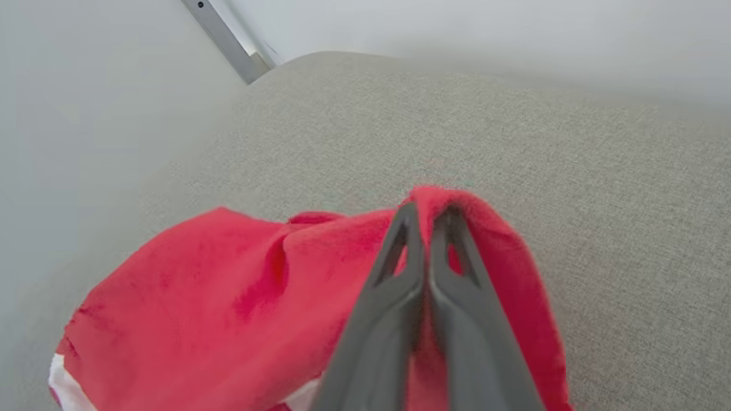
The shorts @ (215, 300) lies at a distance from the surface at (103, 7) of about 798 mm.
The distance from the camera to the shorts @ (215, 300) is 231 mm.
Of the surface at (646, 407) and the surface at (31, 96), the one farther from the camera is the surface at (31, 96).
